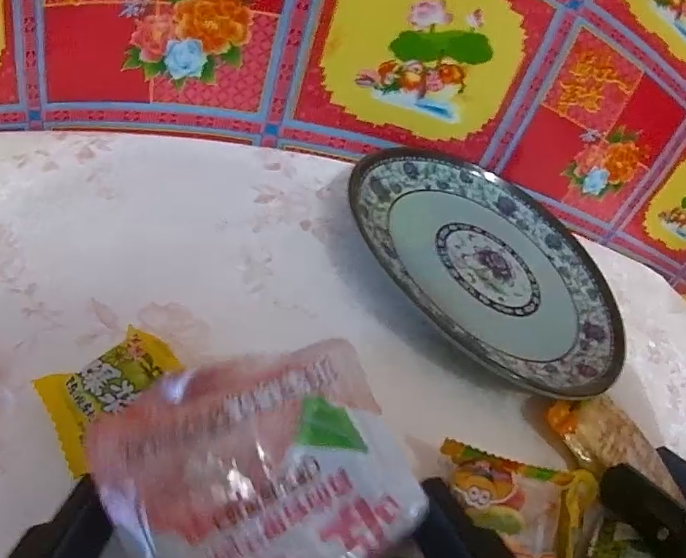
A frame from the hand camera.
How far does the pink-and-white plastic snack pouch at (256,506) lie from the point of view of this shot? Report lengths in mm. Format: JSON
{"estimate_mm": 84}
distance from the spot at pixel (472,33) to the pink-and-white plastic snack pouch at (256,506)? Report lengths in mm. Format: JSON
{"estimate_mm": 256}
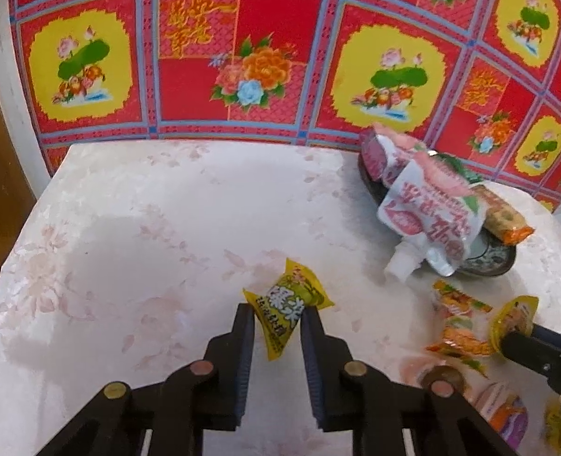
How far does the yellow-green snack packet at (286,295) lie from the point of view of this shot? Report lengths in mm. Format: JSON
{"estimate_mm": 121}
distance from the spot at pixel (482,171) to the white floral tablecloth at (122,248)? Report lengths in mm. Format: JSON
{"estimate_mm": 423}
